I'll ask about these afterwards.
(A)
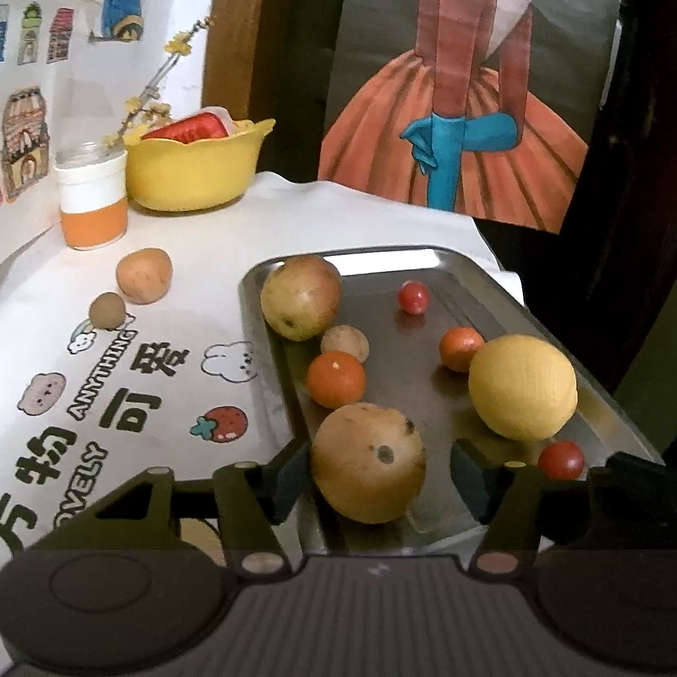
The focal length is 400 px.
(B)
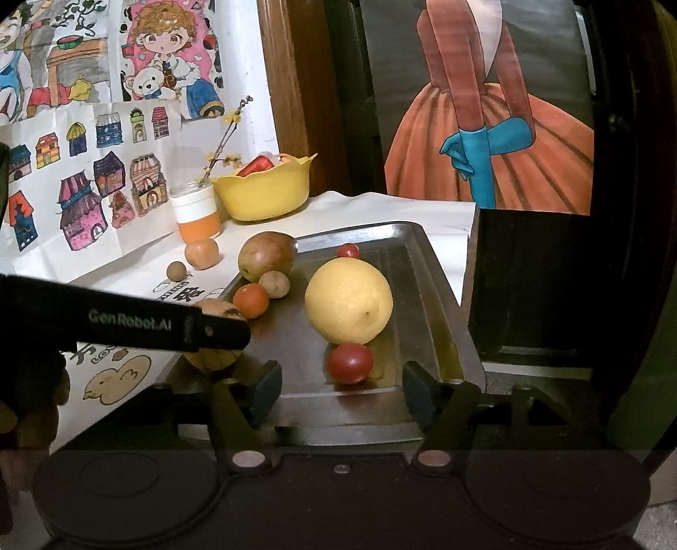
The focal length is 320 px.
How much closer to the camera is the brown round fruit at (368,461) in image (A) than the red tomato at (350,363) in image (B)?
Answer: 3.1 cm
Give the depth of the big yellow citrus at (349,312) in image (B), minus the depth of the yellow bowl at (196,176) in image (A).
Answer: -19.5 cm
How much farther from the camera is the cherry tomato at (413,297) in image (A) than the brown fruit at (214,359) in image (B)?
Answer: 10.1 cm
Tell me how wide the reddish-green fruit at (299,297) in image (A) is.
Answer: 5.1 cm
